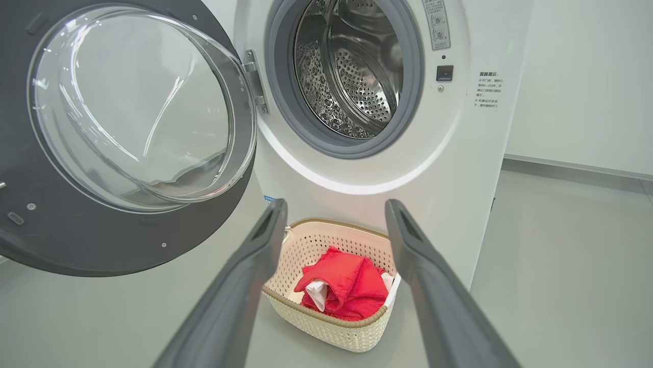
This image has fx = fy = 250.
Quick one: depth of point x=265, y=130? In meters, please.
approximately 0.543 m
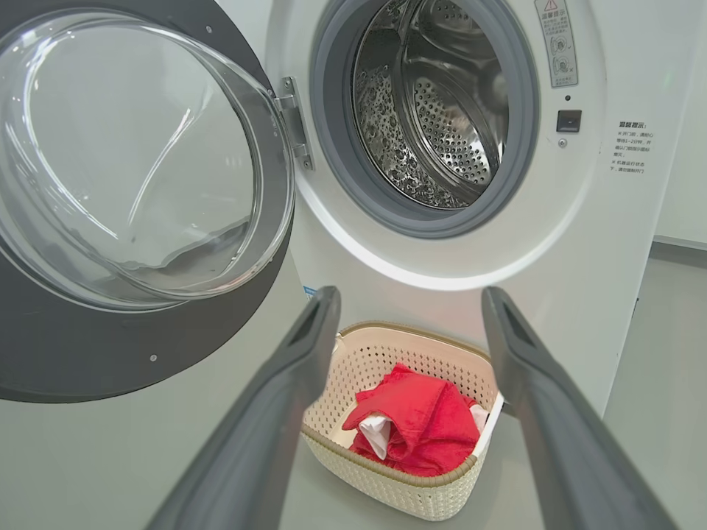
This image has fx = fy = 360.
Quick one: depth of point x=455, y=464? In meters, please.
approximately 0.446 m
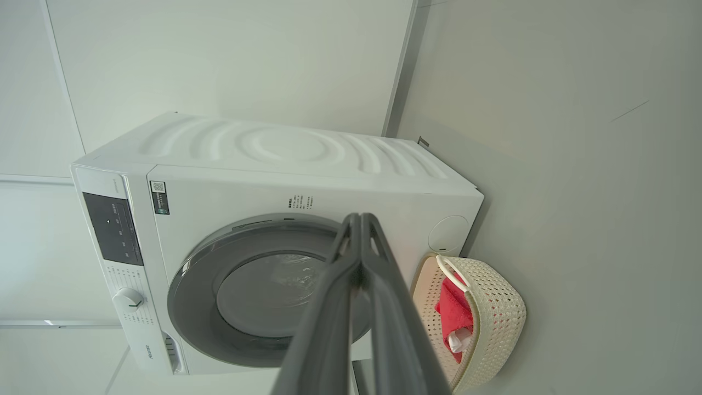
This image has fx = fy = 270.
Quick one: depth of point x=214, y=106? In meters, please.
approximately 0.942 m
